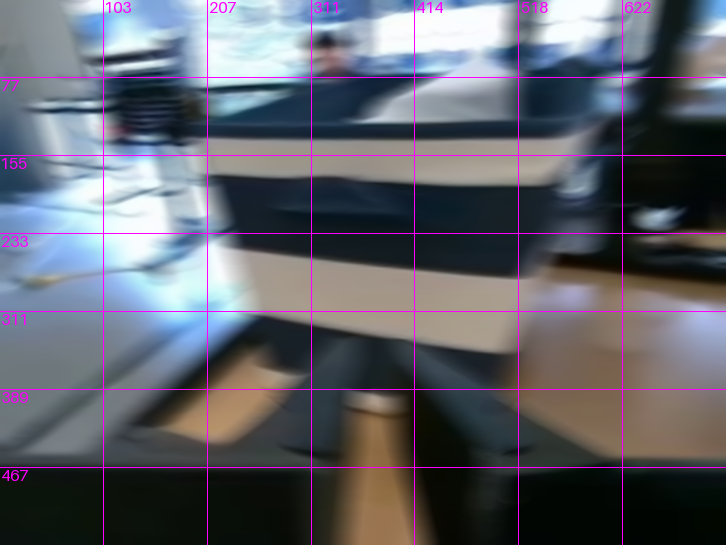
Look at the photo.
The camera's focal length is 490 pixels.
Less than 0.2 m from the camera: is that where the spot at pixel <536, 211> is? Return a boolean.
False

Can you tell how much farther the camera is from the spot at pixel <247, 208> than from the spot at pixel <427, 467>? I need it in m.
0.289

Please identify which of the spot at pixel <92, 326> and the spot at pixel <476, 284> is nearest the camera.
spot at pixel <476, 284>

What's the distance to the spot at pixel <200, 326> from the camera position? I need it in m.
2.235

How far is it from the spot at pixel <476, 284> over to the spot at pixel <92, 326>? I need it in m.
2.374

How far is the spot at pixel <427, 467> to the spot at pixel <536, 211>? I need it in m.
0.263

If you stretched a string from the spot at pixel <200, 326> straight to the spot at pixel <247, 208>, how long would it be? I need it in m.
2.007

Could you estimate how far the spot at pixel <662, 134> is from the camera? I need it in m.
0.604

